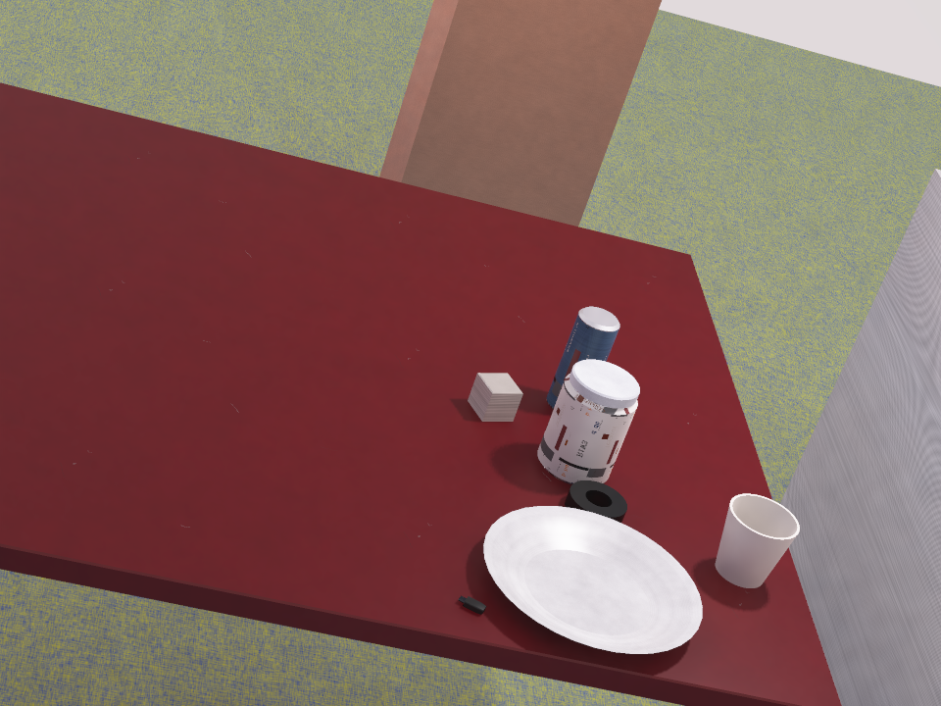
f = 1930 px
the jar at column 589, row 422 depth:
220 cm
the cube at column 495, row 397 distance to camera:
230 cm
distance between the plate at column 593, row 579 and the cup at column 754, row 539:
19 cm
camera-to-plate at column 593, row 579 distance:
209 cm
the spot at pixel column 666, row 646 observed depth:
199 cm
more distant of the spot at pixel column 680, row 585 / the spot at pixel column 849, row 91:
the spot at pixel column 849, row 91
